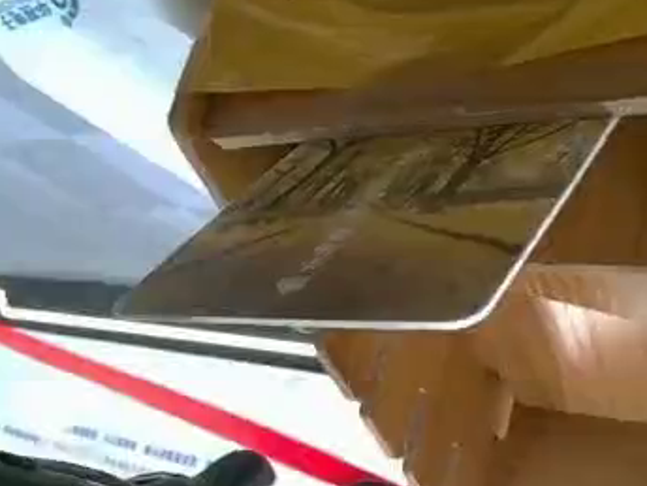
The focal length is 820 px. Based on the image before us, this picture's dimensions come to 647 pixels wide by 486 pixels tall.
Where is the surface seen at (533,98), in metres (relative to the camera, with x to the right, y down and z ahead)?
(0.029, -0.019, 0.112)

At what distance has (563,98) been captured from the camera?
108 millimetres

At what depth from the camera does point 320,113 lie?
0.138 m

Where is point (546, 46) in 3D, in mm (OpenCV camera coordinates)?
(31, -27, 115)

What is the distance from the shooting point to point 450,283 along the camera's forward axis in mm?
84

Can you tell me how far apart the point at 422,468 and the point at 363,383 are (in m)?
0.039

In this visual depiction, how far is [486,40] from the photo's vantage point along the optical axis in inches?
4.85

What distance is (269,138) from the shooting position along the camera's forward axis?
14.5cm

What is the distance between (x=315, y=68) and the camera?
0.468ft

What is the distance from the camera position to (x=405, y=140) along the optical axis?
12.5 centimetres

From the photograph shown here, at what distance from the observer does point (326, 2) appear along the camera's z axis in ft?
0.486

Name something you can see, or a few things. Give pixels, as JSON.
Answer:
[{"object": "sensor", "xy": [87, 21]}, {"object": "picture card", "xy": [369, 228]}]
